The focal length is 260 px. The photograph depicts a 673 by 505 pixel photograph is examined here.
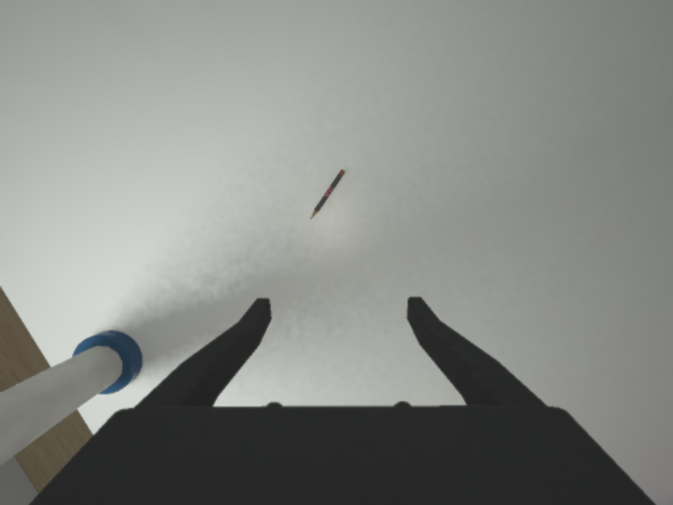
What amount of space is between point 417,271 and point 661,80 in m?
0.455

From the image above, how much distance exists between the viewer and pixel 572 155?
1.268ft

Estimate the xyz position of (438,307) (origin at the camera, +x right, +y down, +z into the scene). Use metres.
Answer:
(0.157, 0.084, 0.398)

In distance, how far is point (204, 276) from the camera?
38.6 cm

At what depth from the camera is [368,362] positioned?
0.402 metres

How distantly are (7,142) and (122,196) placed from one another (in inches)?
6.83

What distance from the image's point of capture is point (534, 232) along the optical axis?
0.393 metres

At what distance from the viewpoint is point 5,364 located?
1.279 m

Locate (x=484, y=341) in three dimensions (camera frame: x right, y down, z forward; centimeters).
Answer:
(23.1, 13.8, 40.4)

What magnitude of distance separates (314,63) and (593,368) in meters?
0.633

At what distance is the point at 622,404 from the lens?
41.7 cm

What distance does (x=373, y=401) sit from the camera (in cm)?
40.6

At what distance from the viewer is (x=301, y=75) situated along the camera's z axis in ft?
1.211

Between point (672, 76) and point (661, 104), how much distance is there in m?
0.041

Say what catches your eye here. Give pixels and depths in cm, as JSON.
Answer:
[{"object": "pen", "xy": [327, 192], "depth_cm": 37.4}]
